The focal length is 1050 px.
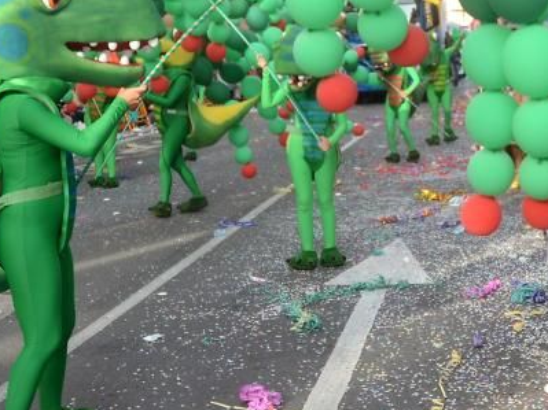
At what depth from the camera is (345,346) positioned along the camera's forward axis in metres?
6.31

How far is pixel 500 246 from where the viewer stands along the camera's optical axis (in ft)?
28.9

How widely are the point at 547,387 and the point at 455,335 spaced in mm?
1128

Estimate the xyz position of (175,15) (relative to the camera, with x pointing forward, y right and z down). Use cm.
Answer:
(835, -77, -149)

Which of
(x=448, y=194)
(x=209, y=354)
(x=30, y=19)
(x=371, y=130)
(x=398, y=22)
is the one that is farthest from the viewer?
(x=371, y=130)

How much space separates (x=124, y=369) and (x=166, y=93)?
196 inches

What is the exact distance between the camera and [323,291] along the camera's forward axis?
7.62 m

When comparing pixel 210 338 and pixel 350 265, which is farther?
pixel 350 265

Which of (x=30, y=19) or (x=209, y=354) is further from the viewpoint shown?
(x=209, y=354)

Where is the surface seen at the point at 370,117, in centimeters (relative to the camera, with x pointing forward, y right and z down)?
(2437, 222, -204)

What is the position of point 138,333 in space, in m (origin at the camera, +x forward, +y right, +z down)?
(6.88, -0.83, 0.80)

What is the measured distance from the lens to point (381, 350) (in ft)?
20.3

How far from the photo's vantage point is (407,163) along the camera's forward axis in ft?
49.2

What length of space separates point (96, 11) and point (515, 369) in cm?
286

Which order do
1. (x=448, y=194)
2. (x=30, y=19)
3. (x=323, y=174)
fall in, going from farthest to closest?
1. (x=448, y=194)
2. (x=323, y=174)
3. (x=30, y=19)

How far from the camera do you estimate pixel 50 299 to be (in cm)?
488

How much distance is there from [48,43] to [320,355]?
238 cm

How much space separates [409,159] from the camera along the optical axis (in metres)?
15.2

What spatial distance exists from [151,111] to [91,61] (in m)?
6.79

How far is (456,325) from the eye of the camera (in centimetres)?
655

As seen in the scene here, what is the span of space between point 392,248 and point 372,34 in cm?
535

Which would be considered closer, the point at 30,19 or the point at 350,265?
the point at 30,19

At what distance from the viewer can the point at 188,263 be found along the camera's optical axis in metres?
8.85
